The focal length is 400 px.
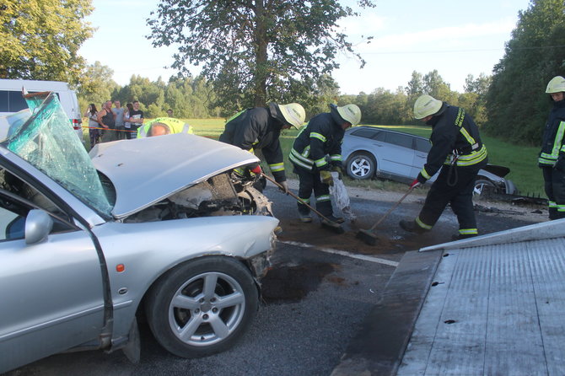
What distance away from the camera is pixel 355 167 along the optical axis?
10.2 m

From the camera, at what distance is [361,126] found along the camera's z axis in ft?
34.6

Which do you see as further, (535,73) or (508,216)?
(535,73)

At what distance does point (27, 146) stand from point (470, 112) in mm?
67984

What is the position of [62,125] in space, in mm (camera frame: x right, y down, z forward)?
(-1524, -436, 2770)

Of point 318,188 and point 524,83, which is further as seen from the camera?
point 524,83

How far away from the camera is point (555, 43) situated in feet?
94.6

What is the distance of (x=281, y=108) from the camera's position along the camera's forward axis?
200 inches

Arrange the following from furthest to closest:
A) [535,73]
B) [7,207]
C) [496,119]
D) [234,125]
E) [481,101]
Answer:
[481,101] → [496,119] → [535,73] → [234,125] → [7,207]

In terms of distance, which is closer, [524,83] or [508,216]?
[508,216]

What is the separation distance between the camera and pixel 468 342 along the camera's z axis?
2.04 metres

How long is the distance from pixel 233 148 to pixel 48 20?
1961 cm

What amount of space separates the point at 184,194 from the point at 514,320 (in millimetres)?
2313

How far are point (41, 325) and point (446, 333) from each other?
2123 millimetres

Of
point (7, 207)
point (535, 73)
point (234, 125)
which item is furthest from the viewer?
point (535, 73)

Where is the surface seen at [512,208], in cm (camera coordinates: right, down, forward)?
(426, 38, 741)

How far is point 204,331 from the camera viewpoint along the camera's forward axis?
2631 millimetres

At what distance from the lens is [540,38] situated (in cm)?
3297

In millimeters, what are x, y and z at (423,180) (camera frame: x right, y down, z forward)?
(1772, -90, 5008)

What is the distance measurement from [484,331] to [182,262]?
1722 mm

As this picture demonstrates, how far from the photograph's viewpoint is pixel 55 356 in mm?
2588

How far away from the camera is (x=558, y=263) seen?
8.61 feet

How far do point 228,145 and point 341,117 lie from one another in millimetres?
2387
